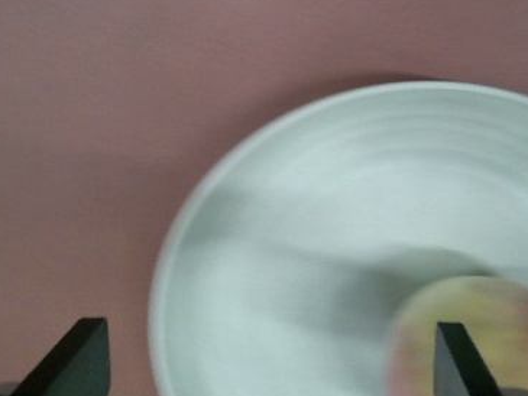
Q1. From fingertips to the peach at pixel (507, 338), what's the distance in centimetres? Reply in plain English.
A1. 7.7 centimeters away.

